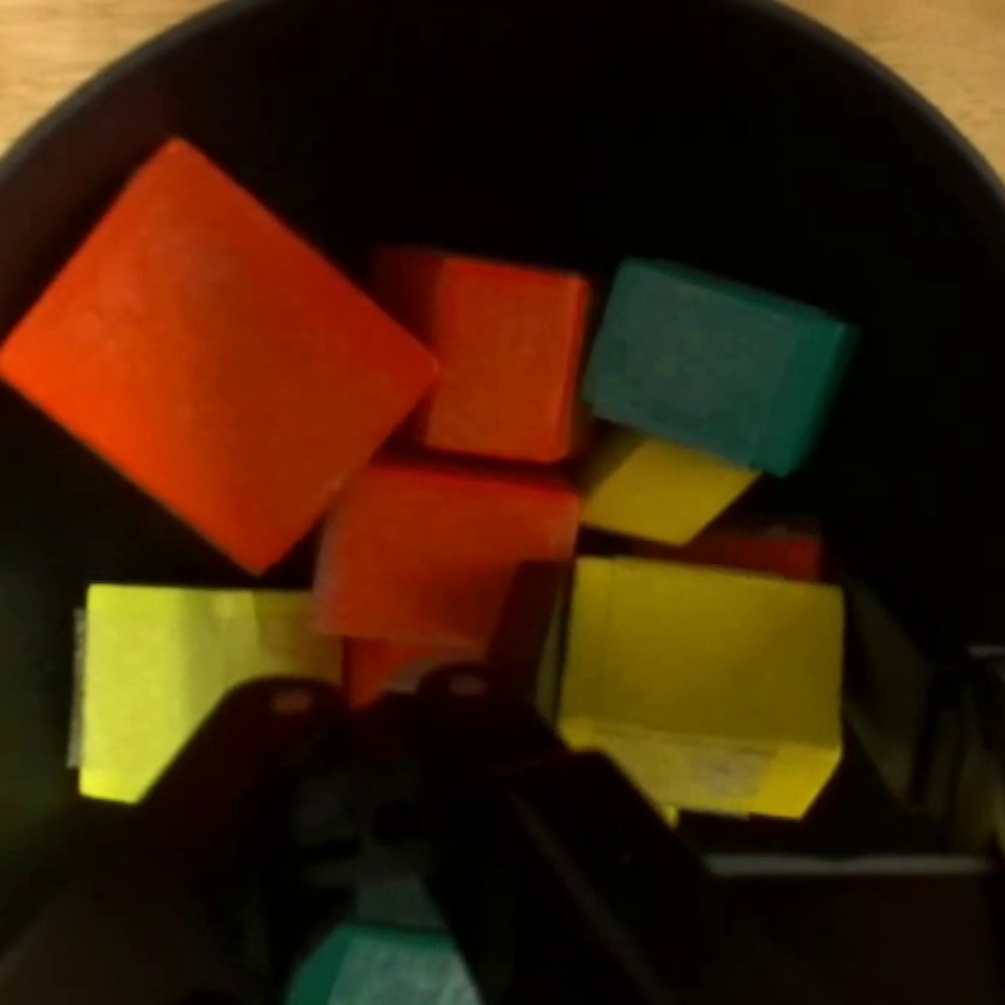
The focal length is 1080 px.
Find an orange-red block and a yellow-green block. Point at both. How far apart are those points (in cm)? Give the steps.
Orange-red block: at (202, 350), depth ≈ 14.2 cm
Yellow-green block: at (705, 648), depth ≈ 15.6 cm
Gap across the image ≈ 8.0 cm
Depth gap = 15.6 - 14.2 = 1.4 cm
Distance = sqrt(gap across the image^2 + depth gap^2) = sqrt(8.0^2 + 1.4^2) = 8.1 cm
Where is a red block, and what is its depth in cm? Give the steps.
Pixel: (495, 313)
Edge pixels: (460, 454), (483, 261)
Apparent size = sqrt((483 - 460)^2 + (454 - 261)^2) = 194 px
Physical size ≈ 2.8 cm
Depth = focal length * physical size / apparent size = 1080 * 2.8 / 194 = 15.6 cm
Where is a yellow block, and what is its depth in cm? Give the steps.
Pixel: (660, 487)
Edge pixels: (585, 470), (722, 511)
Apparent size = sqrt((722 - 585)^2 + (511 - 470)^2) = 143 px
Physical size ≈ 2.3 cm
Depth = focal length * physical size / apparent size = 1080 * 2.3 / 143 = 17.4 cm
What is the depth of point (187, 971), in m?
0.081
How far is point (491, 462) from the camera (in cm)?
16.6
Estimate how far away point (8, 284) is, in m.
0.134
